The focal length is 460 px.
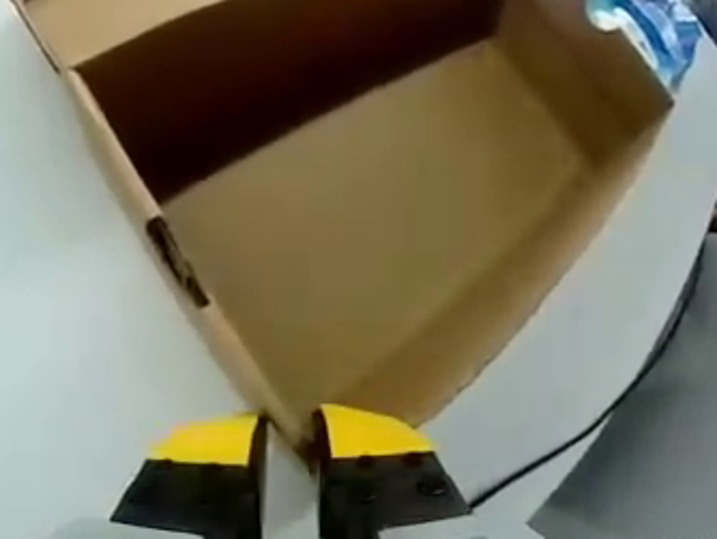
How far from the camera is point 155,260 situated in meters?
0.193

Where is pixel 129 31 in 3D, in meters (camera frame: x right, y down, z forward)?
(-0.079, -0.083, 0.129)

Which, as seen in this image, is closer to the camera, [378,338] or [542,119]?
[378,338]

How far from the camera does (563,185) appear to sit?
28.5cm

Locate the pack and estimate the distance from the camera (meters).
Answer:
(645, 26), 0.364 meters

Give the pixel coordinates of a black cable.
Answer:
[597, 424]

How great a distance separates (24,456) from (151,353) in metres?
0.082

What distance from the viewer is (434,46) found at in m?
0.277

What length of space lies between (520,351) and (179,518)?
0.712 feet

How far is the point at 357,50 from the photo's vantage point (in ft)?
0.758

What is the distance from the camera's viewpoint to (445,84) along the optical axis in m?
0.274

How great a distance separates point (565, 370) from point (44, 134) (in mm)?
325

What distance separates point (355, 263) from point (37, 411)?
0.168m

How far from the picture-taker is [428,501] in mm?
76

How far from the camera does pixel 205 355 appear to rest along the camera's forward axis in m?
0.191

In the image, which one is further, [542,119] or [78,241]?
[542,119]

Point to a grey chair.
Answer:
(705, 430)

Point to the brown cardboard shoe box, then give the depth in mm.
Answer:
(404, 215), 238 mm

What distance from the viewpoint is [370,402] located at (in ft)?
0.557

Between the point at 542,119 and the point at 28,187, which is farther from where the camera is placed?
the point at 542,119

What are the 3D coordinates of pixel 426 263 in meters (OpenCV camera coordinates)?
(0.035, -0.003, 0.235)
